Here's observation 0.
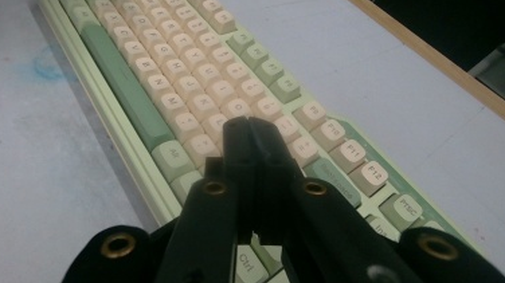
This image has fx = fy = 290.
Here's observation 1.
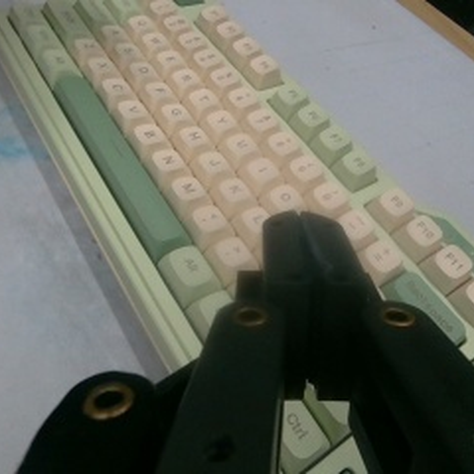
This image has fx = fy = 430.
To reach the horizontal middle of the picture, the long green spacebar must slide right.
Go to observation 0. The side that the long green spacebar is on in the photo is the left.
